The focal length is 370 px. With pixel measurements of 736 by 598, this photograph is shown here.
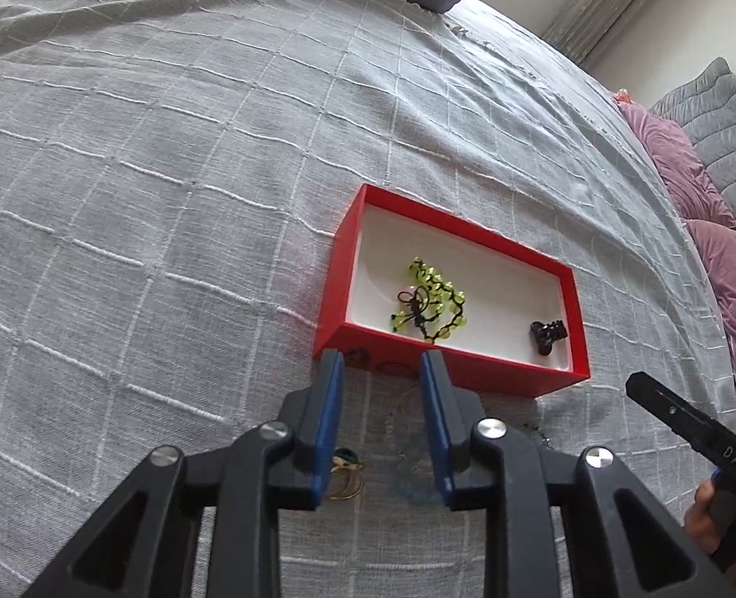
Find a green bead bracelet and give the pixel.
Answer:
(430, 297)

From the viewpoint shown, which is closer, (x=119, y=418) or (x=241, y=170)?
(x=119, y=418)

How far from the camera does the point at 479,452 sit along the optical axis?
0.240 ft

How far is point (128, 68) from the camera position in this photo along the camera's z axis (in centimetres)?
23.7

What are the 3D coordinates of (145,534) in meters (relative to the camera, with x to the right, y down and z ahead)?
(-0.042, 0.045, 0.049)

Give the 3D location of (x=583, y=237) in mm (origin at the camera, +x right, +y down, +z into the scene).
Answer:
(271, -74, 397)

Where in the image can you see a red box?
(336, 276)

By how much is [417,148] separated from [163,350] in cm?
28.8

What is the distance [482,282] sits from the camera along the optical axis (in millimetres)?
233

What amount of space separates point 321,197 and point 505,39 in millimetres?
945

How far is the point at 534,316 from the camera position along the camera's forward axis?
0.24 m

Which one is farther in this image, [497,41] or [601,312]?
[497,41]

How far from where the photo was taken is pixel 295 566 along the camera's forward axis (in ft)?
0.50

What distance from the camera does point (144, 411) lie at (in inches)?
6.24

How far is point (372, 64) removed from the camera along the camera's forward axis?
0.38 m

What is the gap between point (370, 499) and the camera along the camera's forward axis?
186 mm

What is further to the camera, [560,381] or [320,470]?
[560,381]

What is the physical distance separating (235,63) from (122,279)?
0.822 ft

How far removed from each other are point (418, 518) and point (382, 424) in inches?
2.51
